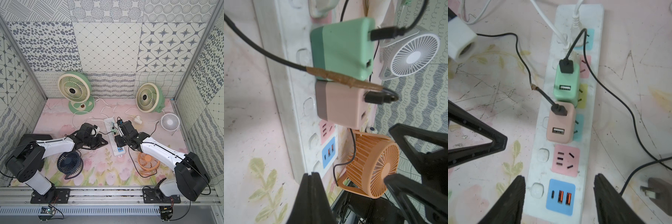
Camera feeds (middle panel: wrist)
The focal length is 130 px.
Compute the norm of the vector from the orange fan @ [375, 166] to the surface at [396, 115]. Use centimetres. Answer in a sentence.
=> The orange fan @ [375, 166] and the surface at [396, 115] are 40.7 centimetres apart.
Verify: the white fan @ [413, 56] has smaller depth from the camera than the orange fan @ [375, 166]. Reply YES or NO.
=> NO.
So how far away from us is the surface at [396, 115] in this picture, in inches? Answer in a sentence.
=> Seen from the camera, the surface at [396, 115] lies at a depth of 24.8 inches.
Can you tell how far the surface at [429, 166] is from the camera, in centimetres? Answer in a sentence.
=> The surface at [429, 166] is at a depth of 18.0 centimetres.
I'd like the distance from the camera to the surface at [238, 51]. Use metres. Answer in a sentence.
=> In camera coordinates, the surface at [238, 51] has a depth of 0.079 metres.
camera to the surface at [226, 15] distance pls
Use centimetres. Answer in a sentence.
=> Looking through the camera, the surface at [226, 15] is about 6.8 centimetres away.
